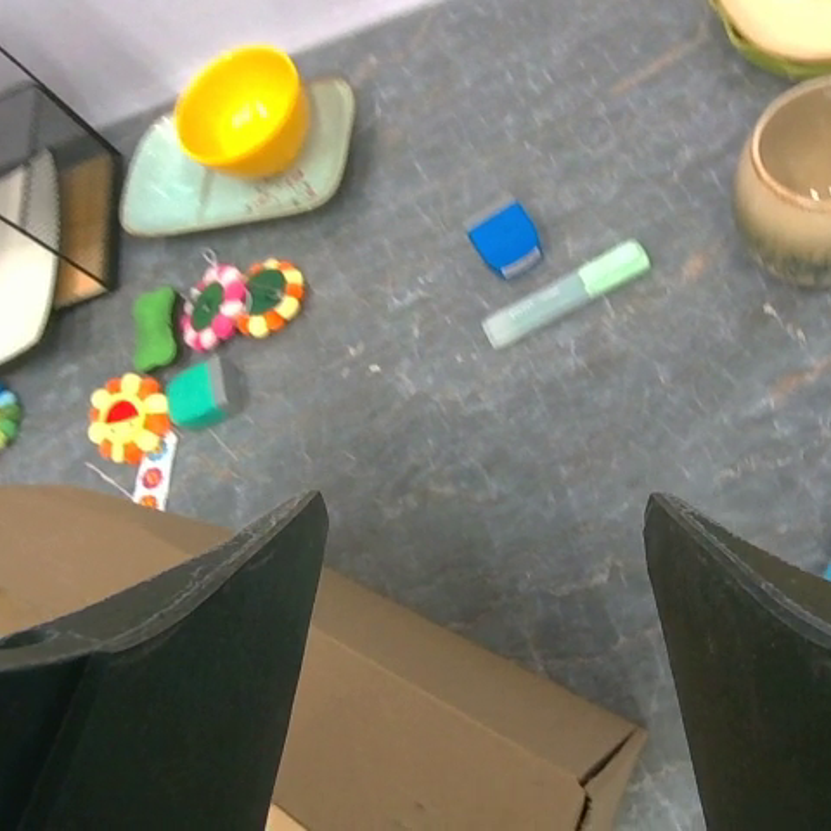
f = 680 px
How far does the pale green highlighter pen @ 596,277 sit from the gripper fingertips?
321 millimetres
